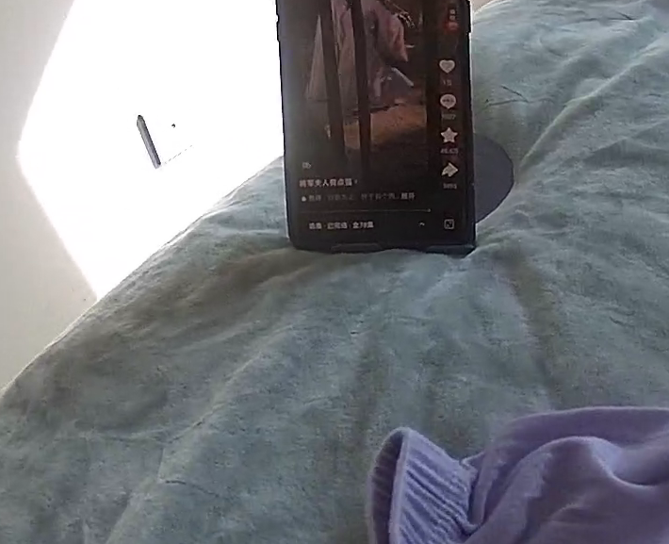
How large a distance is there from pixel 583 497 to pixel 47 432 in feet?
0.632

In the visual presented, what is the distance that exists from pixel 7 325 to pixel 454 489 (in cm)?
87.8

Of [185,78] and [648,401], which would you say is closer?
[648,401]

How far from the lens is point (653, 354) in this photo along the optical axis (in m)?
0.198

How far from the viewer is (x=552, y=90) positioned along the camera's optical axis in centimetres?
35.7

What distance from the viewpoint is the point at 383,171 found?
0.286 meters

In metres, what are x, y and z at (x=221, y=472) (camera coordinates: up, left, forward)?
(-0.059, 0.034, 0.201)

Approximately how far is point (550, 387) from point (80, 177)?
2.867 feet

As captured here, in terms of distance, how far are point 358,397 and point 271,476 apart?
0.037m

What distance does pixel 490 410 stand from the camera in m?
0.198

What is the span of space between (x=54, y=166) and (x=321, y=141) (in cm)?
73.5

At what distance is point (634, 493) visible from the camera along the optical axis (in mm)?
130

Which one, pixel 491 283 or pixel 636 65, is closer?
pixel 491 283

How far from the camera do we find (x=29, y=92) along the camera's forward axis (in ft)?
2.828

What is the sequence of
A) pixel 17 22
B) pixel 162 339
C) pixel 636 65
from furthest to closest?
1. pixel 17 22
2. pixel 636 65
3. pixel 162 339

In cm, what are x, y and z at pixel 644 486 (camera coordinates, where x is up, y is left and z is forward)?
(-4.3, -6.5, 13.1)

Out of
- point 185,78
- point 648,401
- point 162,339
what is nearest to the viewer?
point 648,401

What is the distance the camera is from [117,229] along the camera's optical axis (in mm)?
1006

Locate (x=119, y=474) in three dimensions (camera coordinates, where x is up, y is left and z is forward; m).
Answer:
(-0.064, 0.071, 0.215)

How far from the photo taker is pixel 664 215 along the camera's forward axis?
0.253 meters

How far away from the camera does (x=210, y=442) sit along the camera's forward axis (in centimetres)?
21.0

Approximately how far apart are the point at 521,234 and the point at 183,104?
2.899ft

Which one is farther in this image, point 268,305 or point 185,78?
point 185,78
